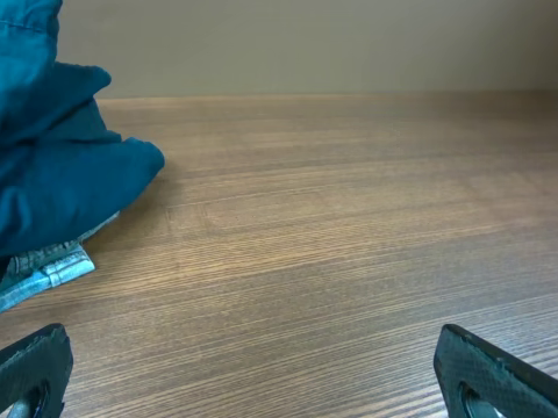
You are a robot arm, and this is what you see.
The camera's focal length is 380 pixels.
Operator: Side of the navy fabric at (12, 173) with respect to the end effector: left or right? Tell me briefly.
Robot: Left, as far as I can tell.
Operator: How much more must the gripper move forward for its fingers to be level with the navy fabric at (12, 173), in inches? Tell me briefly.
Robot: Still 6.5in.
